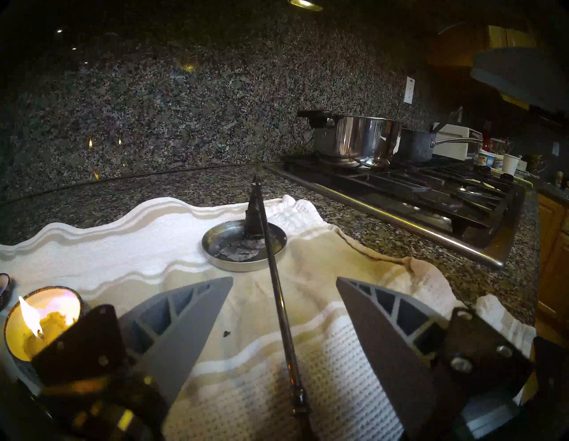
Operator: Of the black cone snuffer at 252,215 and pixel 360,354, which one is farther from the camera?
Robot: The black cone snuffer at 252,215.
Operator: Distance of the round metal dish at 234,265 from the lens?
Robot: 17.5 cm.
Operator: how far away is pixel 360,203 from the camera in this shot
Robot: 33.2 cm.
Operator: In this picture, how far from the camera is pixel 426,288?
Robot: 15.2 cm.
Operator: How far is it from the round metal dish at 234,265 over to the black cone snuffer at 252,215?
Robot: 6.2 cm.
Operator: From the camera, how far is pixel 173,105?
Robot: 43.8 cm.
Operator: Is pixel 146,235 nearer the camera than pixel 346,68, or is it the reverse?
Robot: Pixel 146,235.
